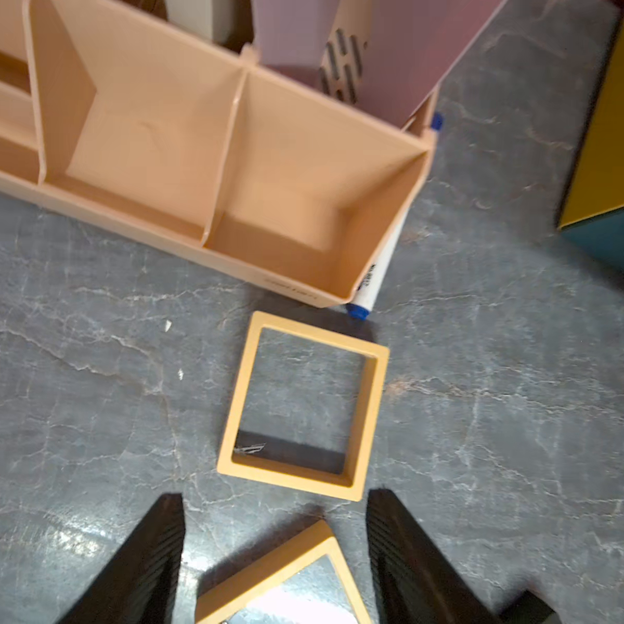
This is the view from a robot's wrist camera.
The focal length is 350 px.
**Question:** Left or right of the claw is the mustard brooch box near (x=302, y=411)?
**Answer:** Right

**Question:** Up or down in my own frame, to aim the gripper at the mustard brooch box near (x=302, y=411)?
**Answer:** Down

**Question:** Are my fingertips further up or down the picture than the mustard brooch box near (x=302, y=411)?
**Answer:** Down

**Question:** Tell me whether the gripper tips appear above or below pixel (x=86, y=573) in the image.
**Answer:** Above

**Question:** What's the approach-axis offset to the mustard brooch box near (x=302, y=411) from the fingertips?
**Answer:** 114 millimeters

